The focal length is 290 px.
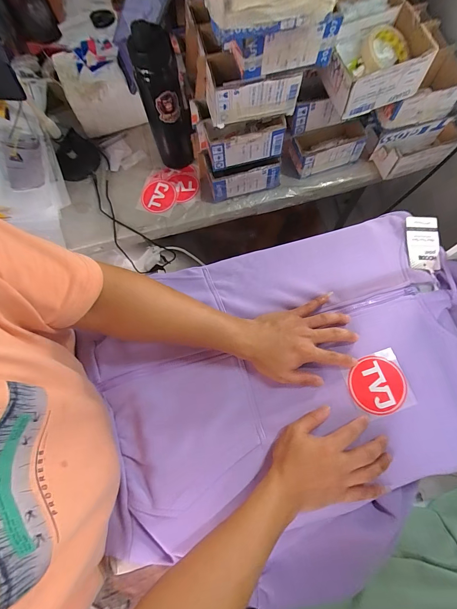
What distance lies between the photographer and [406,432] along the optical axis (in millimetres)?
419

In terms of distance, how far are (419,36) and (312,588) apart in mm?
918

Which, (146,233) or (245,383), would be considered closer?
(245,383)

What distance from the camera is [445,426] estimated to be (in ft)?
1.352

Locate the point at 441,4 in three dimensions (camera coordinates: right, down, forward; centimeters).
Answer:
(46.5, -65.3, 61.1)

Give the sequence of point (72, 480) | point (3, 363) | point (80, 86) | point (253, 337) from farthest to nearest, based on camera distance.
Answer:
point (80, 86)
point (253, 337)
point (72, 480)
point (3, 363)

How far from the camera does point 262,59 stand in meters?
0.447

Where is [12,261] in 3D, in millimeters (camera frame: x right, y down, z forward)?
(-187, -37, 265)

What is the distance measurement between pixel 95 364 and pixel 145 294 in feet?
0.631

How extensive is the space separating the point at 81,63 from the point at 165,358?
695 mm

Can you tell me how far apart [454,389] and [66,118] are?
112.5 cm

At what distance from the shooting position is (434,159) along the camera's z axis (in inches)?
26.28

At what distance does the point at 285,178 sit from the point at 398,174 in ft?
0.898

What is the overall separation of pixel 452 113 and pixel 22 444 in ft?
3.100

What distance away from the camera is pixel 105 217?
0.709m

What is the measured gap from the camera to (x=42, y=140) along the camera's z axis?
633 mm

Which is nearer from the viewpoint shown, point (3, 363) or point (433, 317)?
point (3, 363)

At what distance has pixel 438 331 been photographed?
0.459 metres

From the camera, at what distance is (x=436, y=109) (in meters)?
0.610

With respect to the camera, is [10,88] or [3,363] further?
[10,88]

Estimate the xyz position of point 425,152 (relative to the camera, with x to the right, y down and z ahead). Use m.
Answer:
(0.441, -0.339, 0.632)

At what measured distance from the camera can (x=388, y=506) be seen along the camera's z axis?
0.442 m

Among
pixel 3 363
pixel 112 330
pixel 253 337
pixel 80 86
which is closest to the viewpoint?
pixel 3 363
